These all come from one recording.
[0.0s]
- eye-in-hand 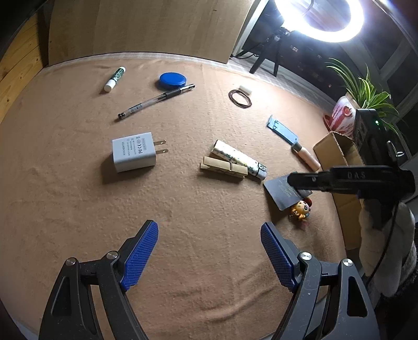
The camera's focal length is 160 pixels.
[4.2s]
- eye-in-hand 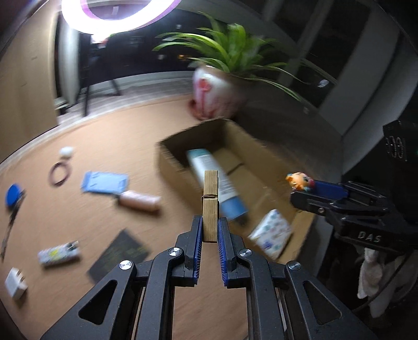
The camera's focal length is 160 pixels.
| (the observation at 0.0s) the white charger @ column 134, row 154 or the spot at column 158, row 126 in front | the white charger @ column 134, row 154 |
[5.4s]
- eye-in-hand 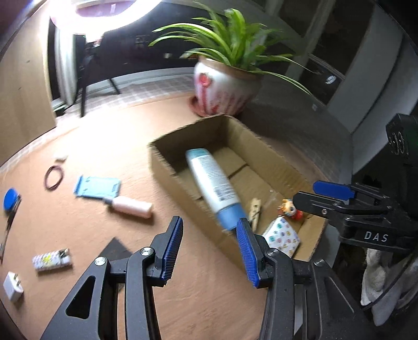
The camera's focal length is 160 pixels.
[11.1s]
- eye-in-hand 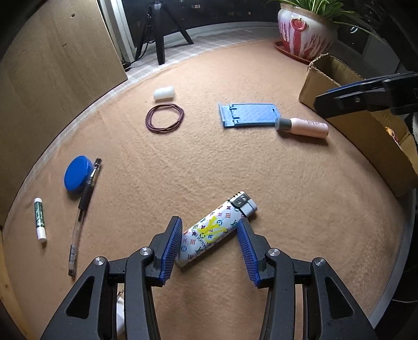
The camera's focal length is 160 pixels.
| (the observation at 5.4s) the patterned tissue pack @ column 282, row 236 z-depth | 20 centimeters |
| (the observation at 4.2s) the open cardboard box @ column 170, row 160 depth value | 21 centimeters |
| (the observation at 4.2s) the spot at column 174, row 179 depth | 23 centimeters |
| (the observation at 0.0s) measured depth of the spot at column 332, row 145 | 26 centimeters |
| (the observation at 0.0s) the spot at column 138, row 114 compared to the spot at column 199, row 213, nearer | the spot at column 199, row 213 |
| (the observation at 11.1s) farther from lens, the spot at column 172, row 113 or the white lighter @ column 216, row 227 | the spot at column 172, row 113 |
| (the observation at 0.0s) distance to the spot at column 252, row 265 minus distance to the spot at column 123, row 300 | 12 centimeters |
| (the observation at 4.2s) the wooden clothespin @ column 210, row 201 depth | 12 centimeters |
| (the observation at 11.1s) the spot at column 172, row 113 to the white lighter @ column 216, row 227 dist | 15 centimeters |
